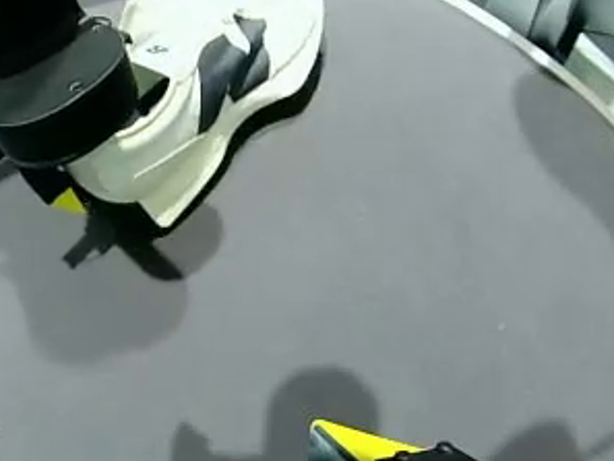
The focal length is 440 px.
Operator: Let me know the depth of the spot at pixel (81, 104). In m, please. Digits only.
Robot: 0.138
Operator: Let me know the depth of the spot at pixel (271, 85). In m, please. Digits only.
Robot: 0.336
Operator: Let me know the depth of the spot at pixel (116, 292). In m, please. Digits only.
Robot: 0.299
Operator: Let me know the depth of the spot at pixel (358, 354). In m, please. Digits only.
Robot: 0.289
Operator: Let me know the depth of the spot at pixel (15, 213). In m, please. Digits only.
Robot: 0.326
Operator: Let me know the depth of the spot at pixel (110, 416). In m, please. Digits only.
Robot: 0.258
